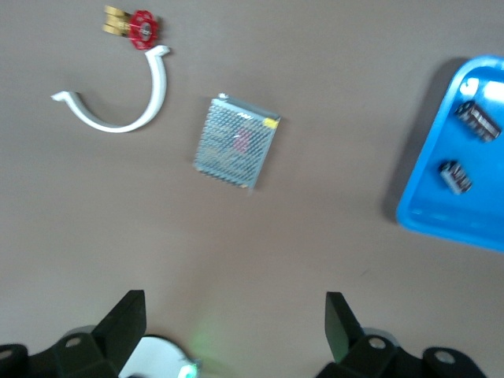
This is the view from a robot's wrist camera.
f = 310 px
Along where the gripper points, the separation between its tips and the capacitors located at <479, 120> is 27.2 cm.
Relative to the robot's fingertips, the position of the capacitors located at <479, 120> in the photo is higher.
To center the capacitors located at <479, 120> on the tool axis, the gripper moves 32.3 cm to the right and 14.0 cm up.
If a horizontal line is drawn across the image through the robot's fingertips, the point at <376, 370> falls below it.
